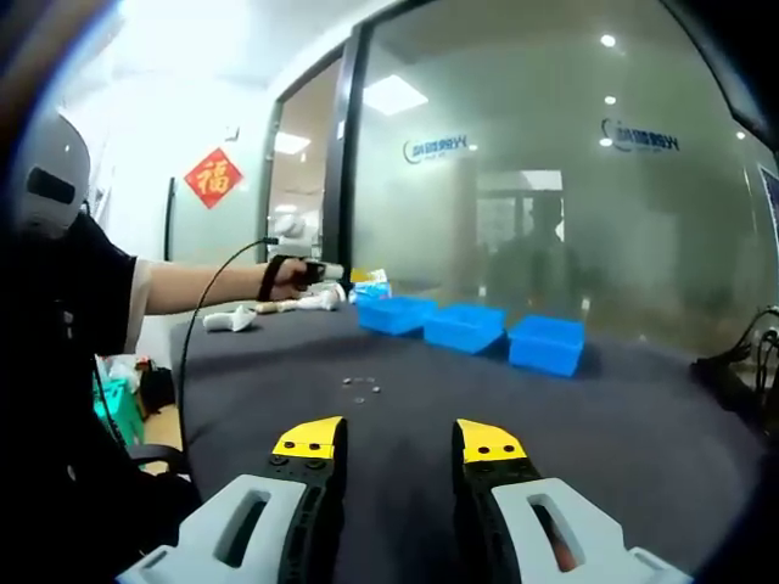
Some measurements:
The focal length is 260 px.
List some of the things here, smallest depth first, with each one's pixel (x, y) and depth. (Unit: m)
1. blue plastic bin: [548, 344]; 0.330 m
2. blue plastic bin: [468, 329]; 0.422 m
3. blue plastic bin: [394, 315]; 0.517 m

